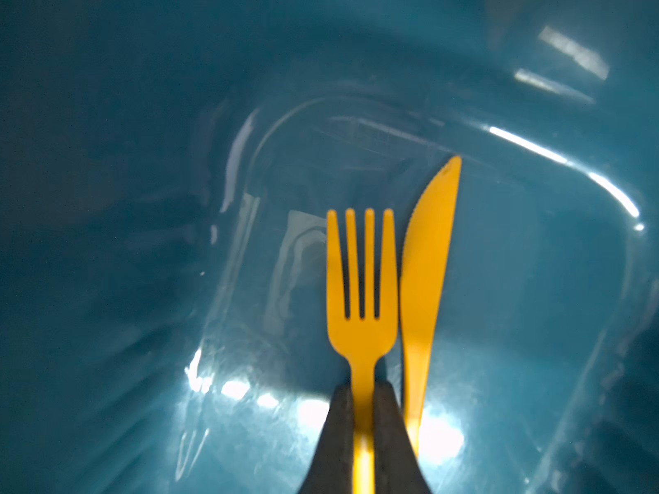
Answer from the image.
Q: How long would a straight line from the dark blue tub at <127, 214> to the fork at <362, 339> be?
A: 3 inches
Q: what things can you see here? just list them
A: a fork, a knife, a blue tub and dark gripper fingers
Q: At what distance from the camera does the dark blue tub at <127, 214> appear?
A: 3 inches
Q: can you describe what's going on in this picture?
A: an orange-yellow fork and a matching knife are side by side in a shiny blue tub. dark gripper fingers come up from the bottom edge, around the fork's handle. bright light reflects off the tub's surface.
